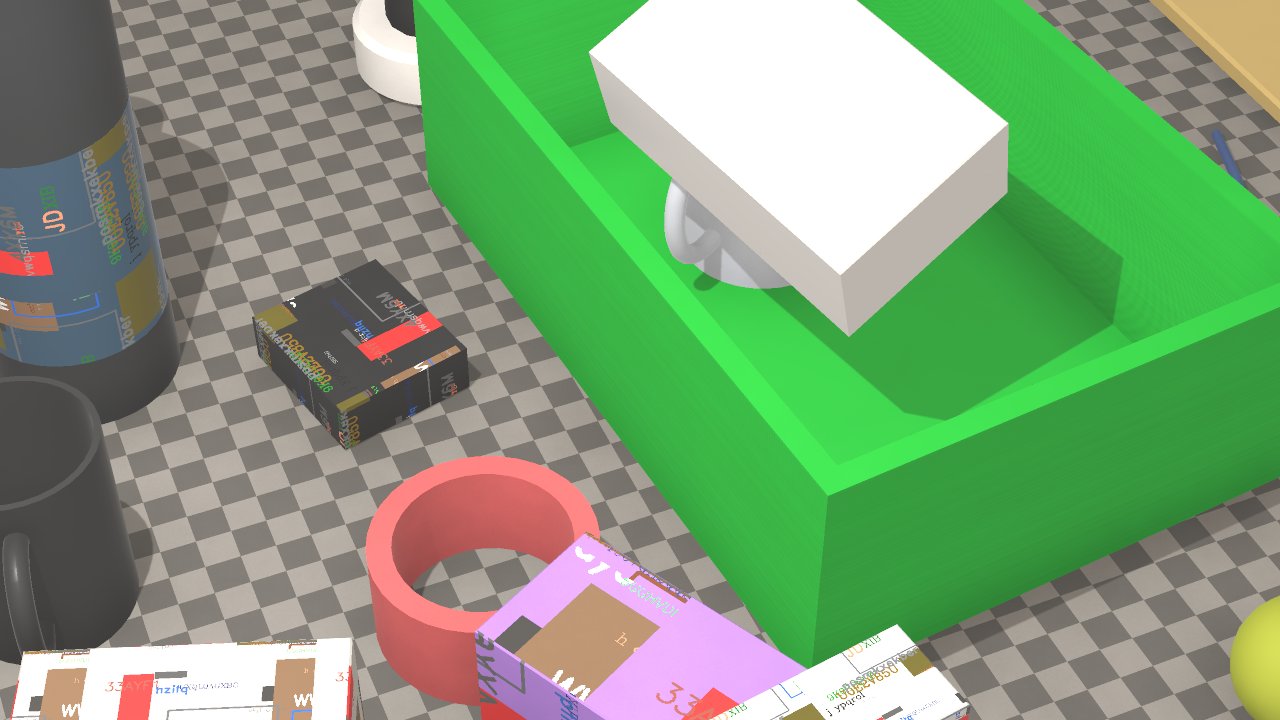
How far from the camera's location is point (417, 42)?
1063mm

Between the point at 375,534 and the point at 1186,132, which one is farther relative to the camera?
the point at 1186,132

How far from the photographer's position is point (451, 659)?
86.3 cm

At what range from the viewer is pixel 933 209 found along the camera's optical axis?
0.905 m

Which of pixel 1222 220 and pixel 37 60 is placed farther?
pixel 1222 220

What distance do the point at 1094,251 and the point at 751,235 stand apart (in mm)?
196

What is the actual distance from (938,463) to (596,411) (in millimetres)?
225

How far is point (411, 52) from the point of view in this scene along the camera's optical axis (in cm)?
115.4

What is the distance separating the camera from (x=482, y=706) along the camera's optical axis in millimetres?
833

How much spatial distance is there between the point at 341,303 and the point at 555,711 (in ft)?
0.975

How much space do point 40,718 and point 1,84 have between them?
25.7 cm

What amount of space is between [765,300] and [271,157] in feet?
0.936

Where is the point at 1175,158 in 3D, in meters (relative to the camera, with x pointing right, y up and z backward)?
(0.240, 0.090, -0.956)

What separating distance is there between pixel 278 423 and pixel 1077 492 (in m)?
0.370

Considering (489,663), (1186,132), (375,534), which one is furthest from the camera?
(1186,132)

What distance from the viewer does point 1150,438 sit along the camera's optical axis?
0.897 metres

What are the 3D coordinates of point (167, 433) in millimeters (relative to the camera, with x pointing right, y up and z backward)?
(-221, -34, -995)

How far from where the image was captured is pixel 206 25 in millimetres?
1232

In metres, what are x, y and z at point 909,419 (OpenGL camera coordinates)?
(0.126, -0.028, -0.999)

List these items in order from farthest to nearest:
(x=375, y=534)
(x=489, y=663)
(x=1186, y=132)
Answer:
(x=1186, y=132) > (x=375, y=534) > (x=489, y=663)

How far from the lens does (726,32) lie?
0.937m

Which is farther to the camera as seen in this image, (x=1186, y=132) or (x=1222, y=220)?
(x=1186, y=132)

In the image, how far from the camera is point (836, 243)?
0.887 metres
